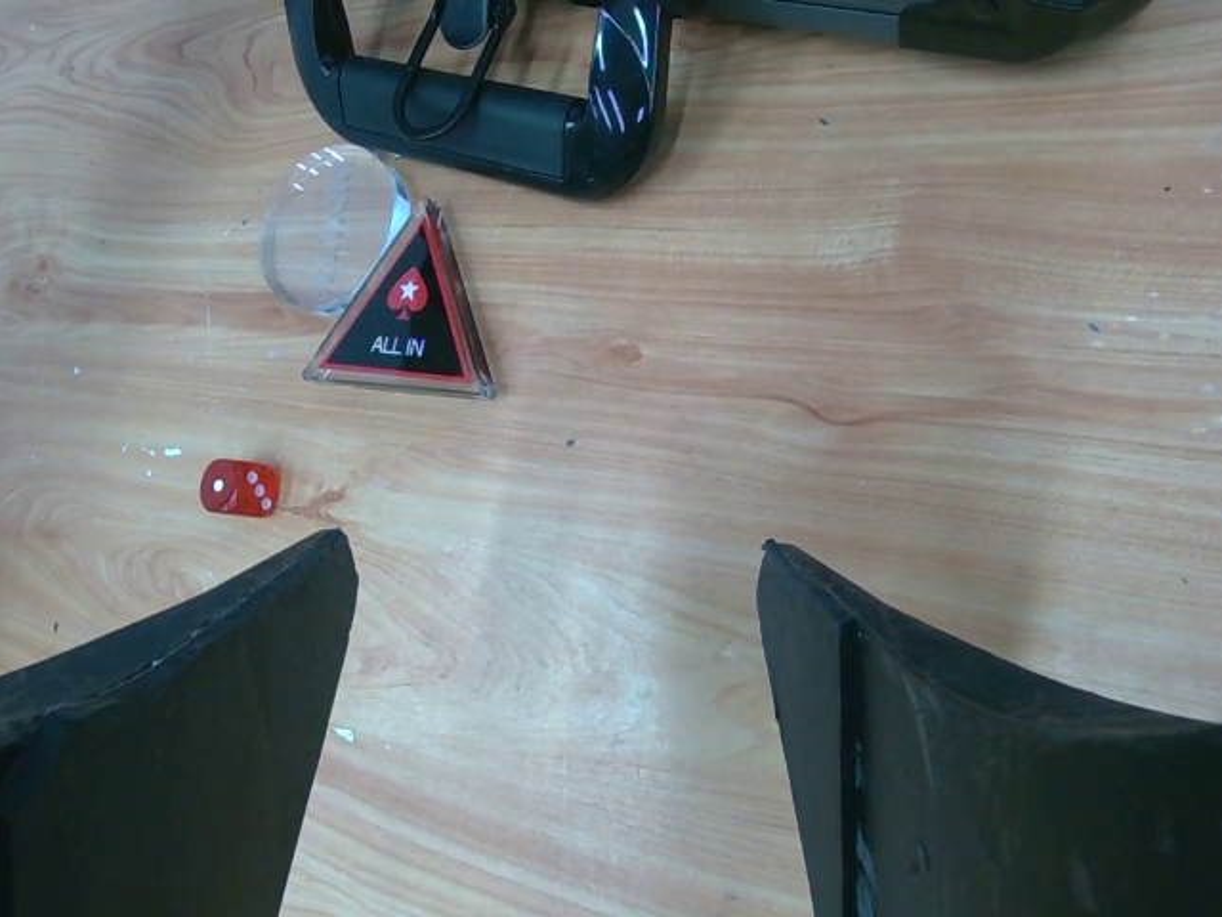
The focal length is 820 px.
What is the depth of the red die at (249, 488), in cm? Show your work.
True size ≈ 2.4 cm
Edge pixels: (201, 483), (280, 492)
Size in pixels = sqrt((280 - 201)^2 + (492 - 483)^2) = 80 px
Distance = focal length * true size / size in pixels = 820 * 2.4 / 80 = 24.6 cm
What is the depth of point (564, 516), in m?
0.227
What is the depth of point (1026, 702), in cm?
7.4
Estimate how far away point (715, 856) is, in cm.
19.6
